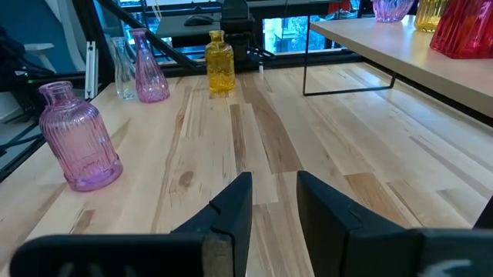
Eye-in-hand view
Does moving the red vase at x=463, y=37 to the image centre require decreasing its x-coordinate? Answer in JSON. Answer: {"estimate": "yes"}
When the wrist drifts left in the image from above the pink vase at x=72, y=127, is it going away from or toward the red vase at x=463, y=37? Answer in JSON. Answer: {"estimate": "away from"}
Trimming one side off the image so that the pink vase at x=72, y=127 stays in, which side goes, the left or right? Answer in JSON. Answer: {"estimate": "right"}
